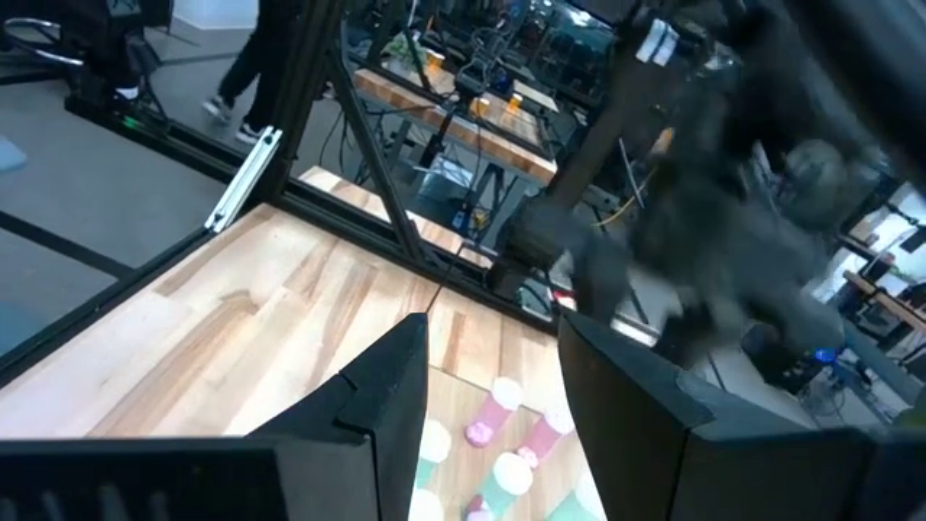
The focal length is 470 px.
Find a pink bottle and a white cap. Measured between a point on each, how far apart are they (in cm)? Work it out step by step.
Pink bottle: pixel (502, 403), depth ≈ 37.6 cm
White cap: pixel (436, 434), depth ≈ 30.8 cm
Gap across the image ≈ 5.0 cm
Depth gap = 37.6 − 30.8 = 6.8 cm
Total distance = √(gap across the image² + depth gap²) = √(5.0² + 6.8²) = 8.4 cm
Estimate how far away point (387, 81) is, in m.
1.610
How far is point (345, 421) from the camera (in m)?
0.060
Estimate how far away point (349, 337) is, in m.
0.504
